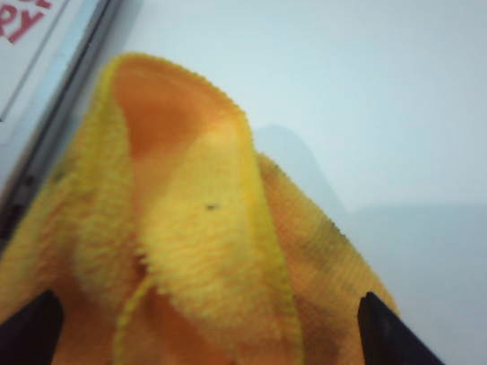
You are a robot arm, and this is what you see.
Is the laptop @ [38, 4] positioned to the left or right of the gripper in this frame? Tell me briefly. Left, that's it.
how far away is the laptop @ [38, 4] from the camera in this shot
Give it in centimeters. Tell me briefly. 18 centimetres from the camera.
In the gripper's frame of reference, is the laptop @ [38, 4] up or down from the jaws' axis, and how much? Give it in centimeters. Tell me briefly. That's 4 centimetres up, gripper frame.
